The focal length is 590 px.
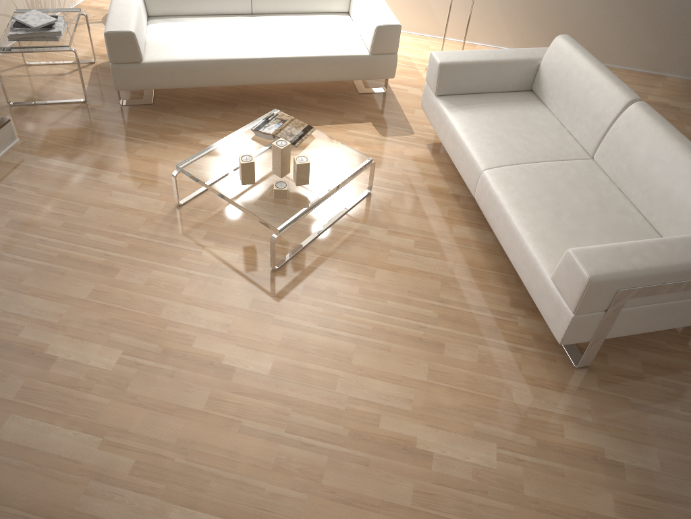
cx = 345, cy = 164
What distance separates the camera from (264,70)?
3685 mm

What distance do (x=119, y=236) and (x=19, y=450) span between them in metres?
1.05

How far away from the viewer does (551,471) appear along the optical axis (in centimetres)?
213

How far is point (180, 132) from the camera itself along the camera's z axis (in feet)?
11.8

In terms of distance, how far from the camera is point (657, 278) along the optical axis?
7.17 feet

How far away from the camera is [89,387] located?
2.25 meters

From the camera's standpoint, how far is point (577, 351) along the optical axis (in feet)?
8.34

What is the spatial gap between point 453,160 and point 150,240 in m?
1.62

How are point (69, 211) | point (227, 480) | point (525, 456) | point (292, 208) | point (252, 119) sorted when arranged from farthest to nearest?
point (252, 119) → point (69, 211) → point (292, 208) → point (525, 456) → point (227, 480)

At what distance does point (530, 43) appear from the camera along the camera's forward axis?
4.78 meters

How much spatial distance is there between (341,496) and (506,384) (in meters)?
0.81

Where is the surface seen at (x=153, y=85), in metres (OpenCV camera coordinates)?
(-1.17, -0.48, 3.59)

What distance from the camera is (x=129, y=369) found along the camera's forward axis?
232 centimetres

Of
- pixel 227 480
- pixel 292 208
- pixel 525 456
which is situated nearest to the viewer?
pixel 227 480

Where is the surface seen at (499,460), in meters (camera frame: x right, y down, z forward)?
(0.56, 1.07, 2.15)

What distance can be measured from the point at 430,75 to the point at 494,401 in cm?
184

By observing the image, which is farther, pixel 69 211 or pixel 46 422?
pixel 69 211

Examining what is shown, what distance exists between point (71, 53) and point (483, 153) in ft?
10.1

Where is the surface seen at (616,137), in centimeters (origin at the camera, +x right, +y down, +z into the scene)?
(131, -13, 285)

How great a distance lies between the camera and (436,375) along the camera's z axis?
2.41m

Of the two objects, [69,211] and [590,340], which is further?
[69,211]

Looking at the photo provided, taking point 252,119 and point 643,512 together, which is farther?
point 252,119

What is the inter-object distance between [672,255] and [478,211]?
1.13 metres
